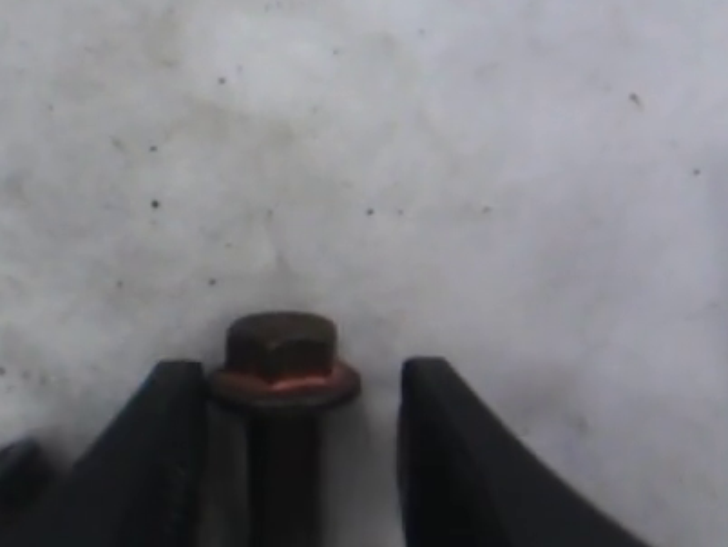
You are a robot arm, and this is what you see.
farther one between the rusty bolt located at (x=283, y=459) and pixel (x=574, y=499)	rusty bolt located at (x=283, y=459)
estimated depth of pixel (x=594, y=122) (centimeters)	13.3
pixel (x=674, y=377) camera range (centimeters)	14.0
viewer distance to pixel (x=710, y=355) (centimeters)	14.0
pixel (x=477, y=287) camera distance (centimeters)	13.3
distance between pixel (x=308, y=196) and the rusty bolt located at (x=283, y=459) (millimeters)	36
